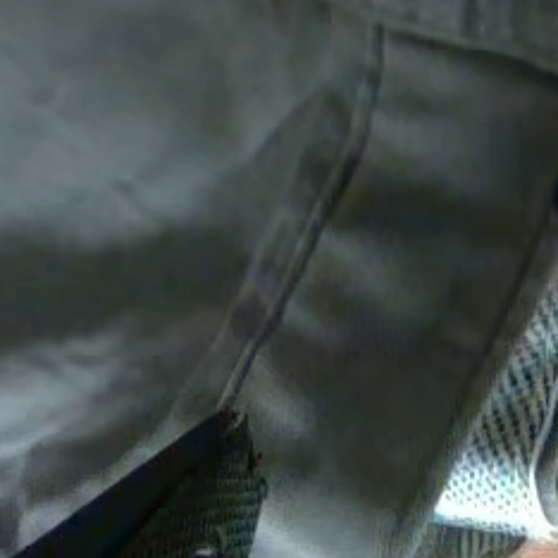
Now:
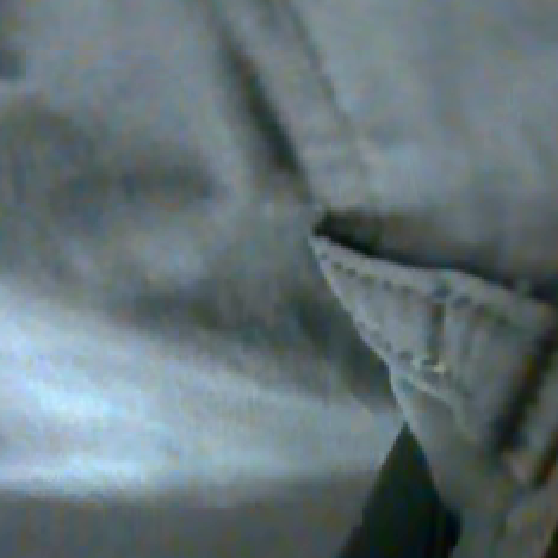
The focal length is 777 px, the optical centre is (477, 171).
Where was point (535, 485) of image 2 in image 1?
on the gripper
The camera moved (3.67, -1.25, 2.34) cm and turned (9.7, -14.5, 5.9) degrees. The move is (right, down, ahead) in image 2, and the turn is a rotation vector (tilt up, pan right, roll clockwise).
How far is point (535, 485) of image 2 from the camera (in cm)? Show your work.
In image 1: it moves with the camera, so can't triangulate
Depth by eye ~ 7.3 cm
